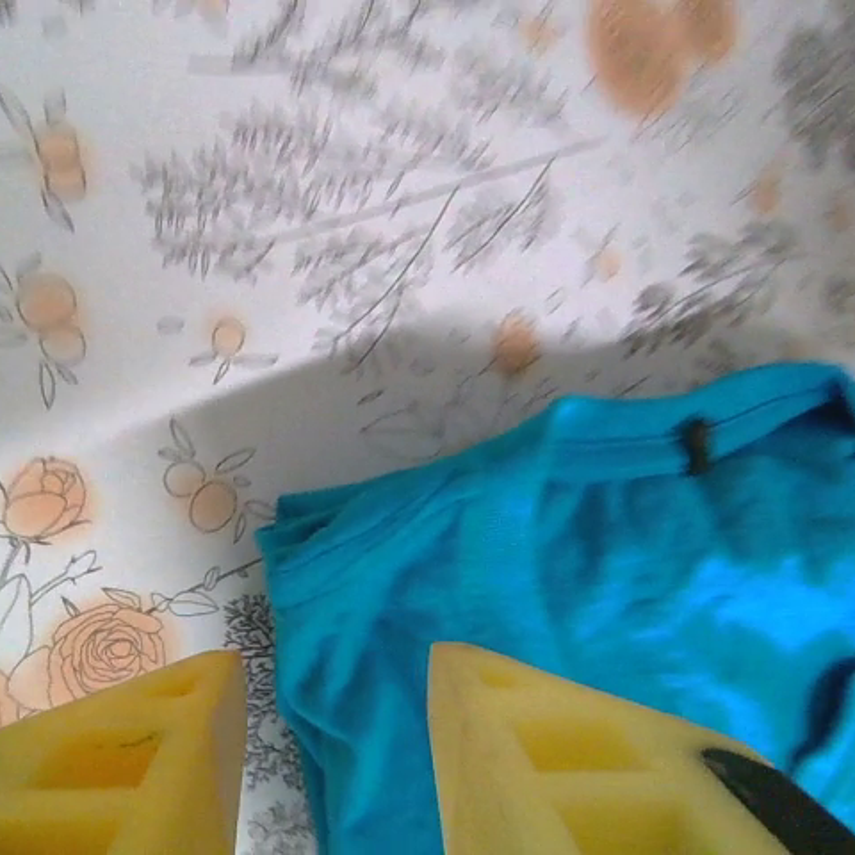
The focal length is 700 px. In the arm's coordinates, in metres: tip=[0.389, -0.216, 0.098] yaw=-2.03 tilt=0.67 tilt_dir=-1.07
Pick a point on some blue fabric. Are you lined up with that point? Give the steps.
Blue fabric: pixel (716, 597)
Where the gripper would land, going straight down: (193, 597)
Gap right in the picture ≈ 0.127 m
Gap up in the picture ≈ -0.004 m
Picture right, in the arm's axes = (cos(yaw), sin(yaw)) = (cos(-2.03), sin(-2.03)) = (-0.443, -0.896)
Picture up, in the arm's axes = (-sin(yaw), cos(yaw)) = (0.896, -0.443)
Move = gap right × picture right + gap up × picture up = 0.127 × (-0.443, -0.896) + (-0.004) × (0.896, -0.443) = (-0.060, -0.112) m
New position = tip + move = (0.389, -0.216) + (-0.060, -0.112) = (0.329, -0.328) m
Length of the move = √((-0.060)² + (-0.112)²) = 0.127 m
Lined up (within 0.02 m)? 0.127 ≥ 0.02, so no
